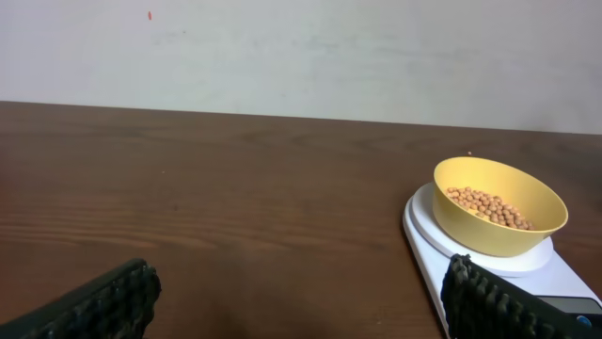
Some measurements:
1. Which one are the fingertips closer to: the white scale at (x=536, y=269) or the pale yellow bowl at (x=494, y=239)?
It's the pale yellow bowl that's closer.
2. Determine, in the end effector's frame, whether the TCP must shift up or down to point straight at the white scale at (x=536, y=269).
For pointing at the white scale at (x=536, y=269), the required vertical shift in the tool frame is down.
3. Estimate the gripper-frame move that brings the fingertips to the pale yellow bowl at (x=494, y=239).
Move 6.6 inches to the right, 3.9 inches down and 5.5 inches forward.
